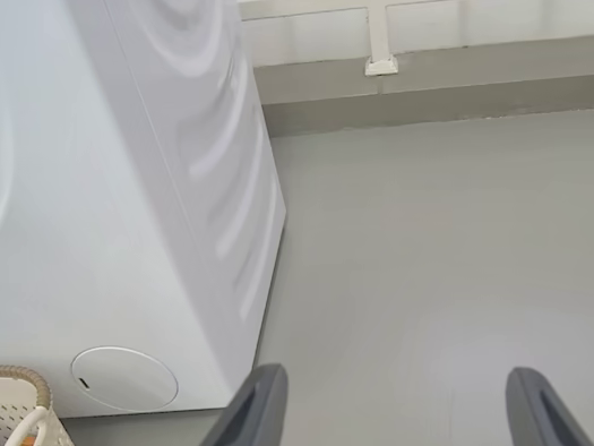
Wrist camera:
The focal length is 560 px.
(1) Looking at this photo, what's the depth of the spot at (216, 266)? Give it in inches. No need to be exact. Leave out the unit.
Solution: 23
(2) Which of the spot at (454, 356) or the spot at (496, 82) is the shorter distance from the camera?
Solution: spot at (454, 356)
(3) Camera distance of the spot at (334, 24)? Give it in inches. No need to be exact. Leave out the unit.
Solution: 50
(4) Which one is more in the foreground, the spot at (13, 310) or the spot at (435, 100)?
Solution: spot at (13, 310)
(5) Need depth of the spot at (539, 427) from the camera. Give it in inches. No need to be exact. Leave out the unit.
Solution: 3
